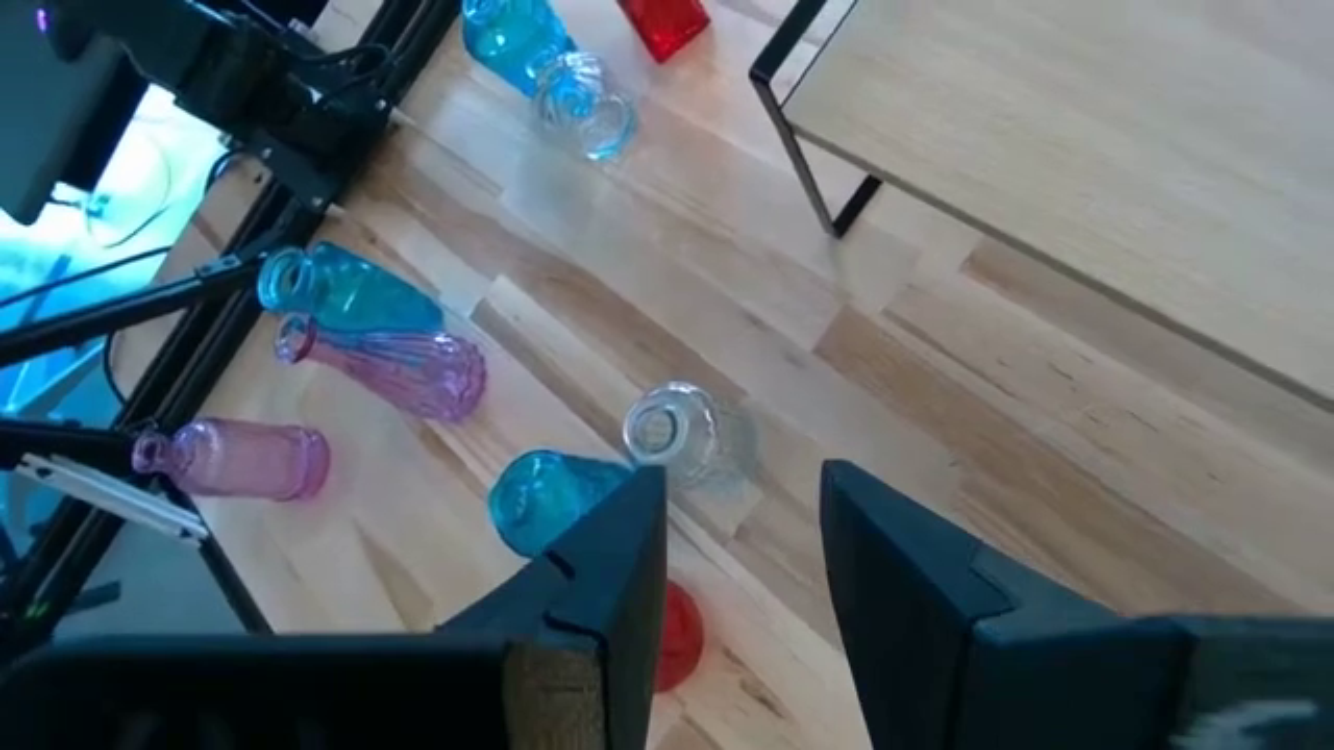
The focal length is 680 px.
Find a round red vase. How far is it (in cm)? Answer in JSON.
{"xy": [682, 623], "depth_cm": 40.8}
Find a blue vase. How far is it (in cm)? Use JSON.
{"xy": [553, 486], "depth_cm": 38.2}
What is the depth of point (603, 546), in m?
0.07
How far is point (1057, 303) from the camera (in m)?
0.38
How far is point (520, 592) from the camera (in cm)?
6.4
